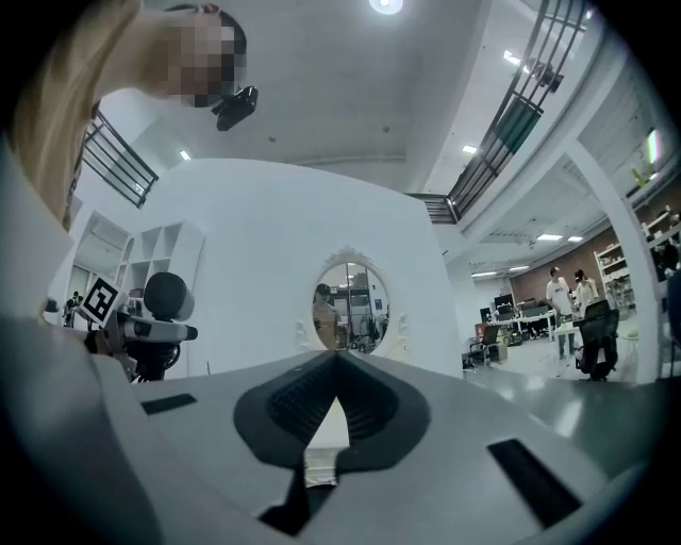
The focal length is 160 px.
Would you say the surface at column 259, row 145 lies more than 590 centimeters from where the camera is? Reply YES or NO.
NO

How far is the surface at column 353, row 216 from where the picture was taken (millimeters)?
Roughly 1114 millimeters

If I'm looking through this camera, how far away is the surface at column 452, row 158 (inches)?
Roughly 137 inches

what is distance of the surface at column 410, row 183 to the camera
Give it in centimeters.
Roughly 458 centimeters

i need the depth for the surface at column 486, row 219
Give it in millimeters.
Roughly 2123 millimeters

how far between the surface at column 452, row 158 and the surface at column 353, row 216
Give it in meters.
Roughly 4.86 meters

